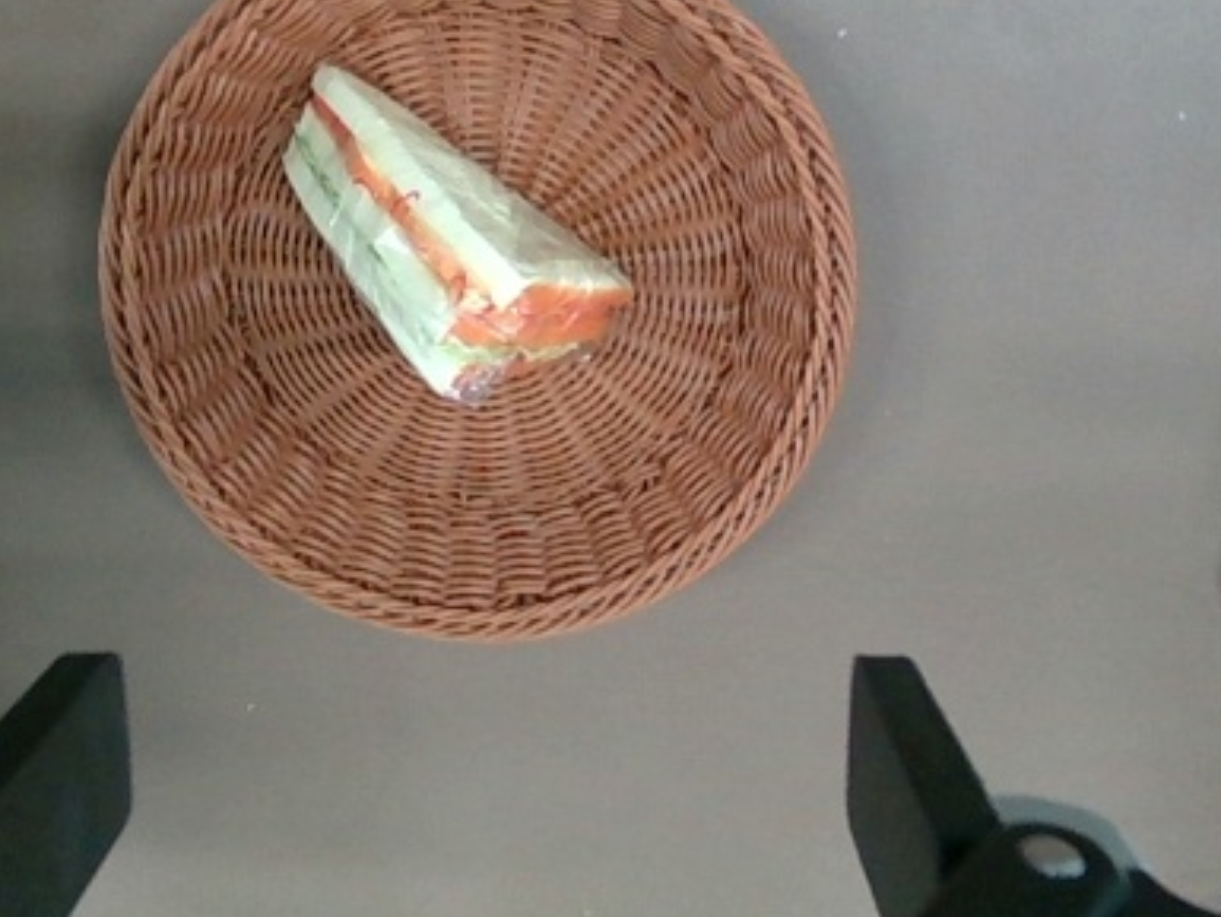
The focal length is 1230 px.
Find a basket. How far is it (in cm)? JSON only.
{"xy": [556, 42], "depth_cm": 49.4}
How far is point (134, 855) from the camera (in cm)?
60.2
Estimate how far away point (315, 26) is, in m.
0.478
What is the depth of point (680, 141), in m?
0.502
